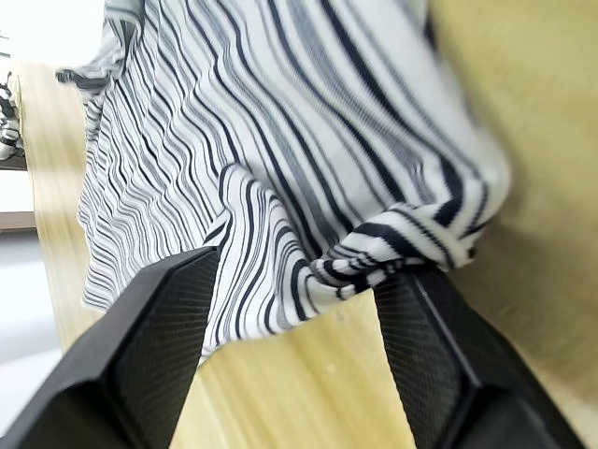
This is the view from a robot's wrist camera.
Of the spot at pixel (256, 211) and the cloth at (411, 238), the shallower in depth is the cloth at (411, 238).
Of the spot at pixel (380, 204) and the spot at pixel (80, 404), the shallower in depth is the spot at pixel (80, 404).
The range from the camera to the spot at pixel (575, 88) is 5.9 cm.
The picture puts the spot at pixel (548, 299) at a depth of 6.6 cm.
From the cloth at (411, 238) to the spot at pixel (575, 88) it is 4.6 cm.
A straight line from the spot at pixel (80, 404) to the spot at pixel (256, 211) would be 8.2 cm long.
The z-distance from the camera to the spot at pixel (438, 290) is 6.4 cm.
The distance from the camera to the spot at pixel (571, 191) is 6.2 cm.
